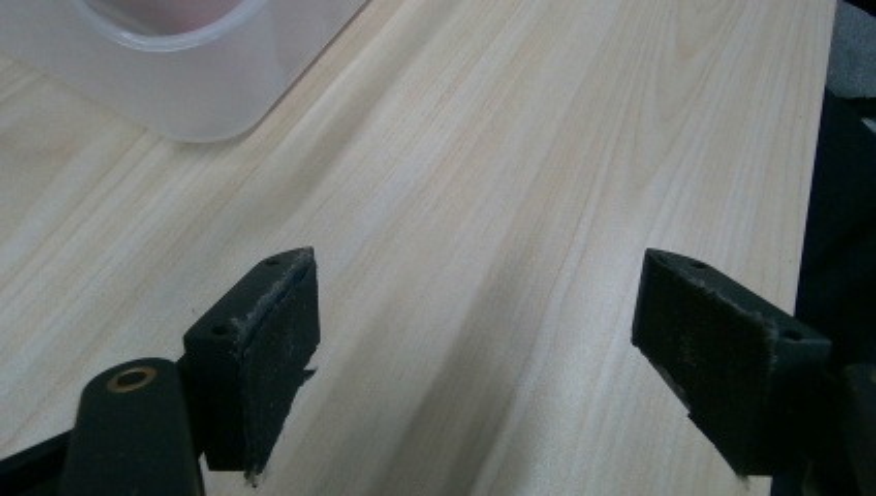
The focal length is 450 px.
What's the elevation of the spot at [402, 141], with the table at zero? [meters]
It's 0.000 m up.
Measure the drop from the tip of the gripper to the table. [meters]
The tips are 0.030 m up.
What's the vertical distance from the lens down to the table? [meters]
The camera is at 0.135 m.
